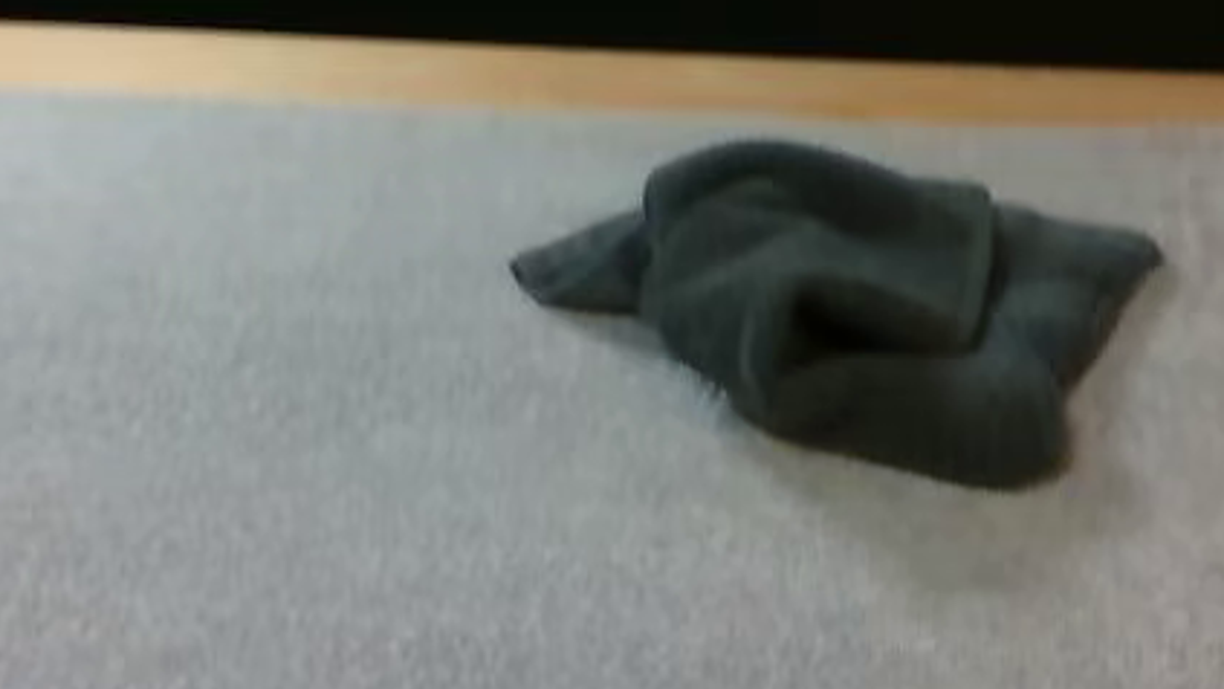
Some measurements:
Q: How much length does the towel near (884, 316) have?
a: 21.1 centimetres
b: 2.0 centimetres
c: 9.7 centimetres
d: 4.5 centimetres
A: a
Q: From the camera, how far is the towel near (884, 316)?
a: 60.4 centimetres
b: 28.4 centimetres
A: a
